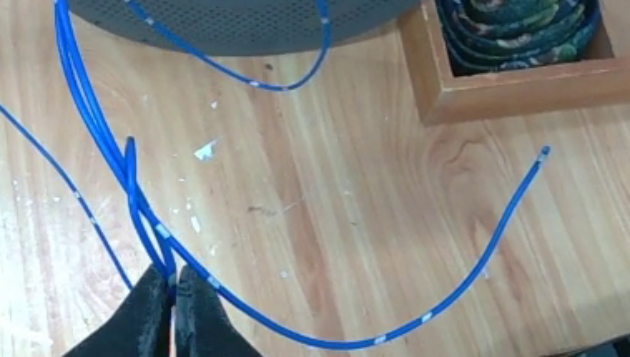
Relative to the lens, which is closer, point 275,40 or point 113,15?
point 113,15

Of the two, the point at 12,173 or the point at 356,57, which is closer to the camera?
the point at 12,173

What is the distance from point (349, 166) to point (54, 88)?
0.176 metres

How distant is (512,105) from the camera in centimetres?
39.9

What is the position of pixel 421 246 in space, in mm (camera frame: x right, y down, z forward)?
(54, 36, 389)

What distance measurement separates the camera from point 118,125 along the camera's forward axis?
1.301ft

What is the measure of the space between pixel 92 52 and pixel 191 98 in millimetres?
67

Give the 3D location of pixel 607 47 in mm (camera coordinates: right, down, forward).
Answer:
(144, -66, 383)

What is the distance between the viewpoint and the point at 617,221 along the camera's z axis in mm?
403

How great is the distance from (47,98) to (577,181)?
0.978ft

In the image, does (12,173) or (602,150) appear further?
(602,150)

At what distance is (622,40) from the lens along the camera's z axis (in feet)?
1.423

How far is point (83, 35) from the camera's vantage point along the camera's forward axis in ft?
1.353

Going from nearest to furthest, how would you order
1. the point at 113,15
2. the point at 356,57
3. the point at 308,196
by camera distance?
the point at 113,15
the point at 308,196
the point at 356,57

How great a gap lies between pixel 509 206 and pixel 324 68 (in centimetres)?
12.6

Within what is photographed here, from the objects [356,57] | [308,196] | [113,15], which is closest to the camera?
[113,15]

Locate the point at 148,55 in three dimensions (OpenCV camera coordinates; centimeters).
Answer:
(-9.8, -7.2, 41.1)

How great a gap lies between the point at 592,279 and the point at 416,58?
0.482 feet

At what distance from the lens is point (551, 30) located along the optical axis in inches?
14.82

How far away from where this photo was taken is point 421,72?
396mm

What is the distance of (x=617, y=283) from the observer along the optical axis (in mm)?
393

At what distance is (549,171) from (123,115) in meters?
0.237

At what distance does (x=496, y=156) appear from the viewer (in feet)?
1.342
